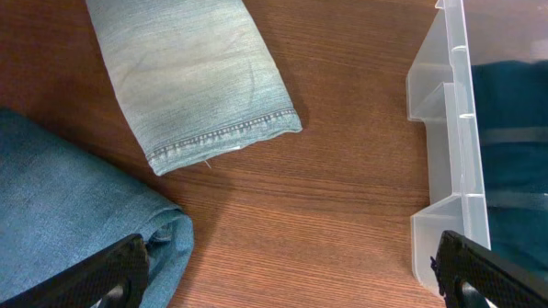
In the image from the wrist camera, what shift lines the gripper up on the container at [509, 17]? I need it in inches. Format: JSON Count right and down as positive.
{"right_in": 7.9, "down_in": -2.2}

How far must the arm move sideways so the gripper is aligned with the blue garment at [531, 96]? I need it in inches. Format: JSON Count right as positive.
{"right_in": 8.1}

Teleop check — nudging the hand 4 in forward, would it still be short of the container? Format: JSON
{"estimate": true}

If the end effector travels 9 in straight along where it's pointed, does it stop short of the blue garment at [531, 96]? Format: JSON
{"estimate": false}

how far is the light denim at [203, 97] off the gripper centerline, left or right? I need it in inches. Format: JSON Use signs: + is right.
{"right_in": -3.5}

How far does the hand need to go straight ahead to be even with the light denim at [203, 97]? I need it in inches. Format: JSON
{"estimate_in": 8.3}

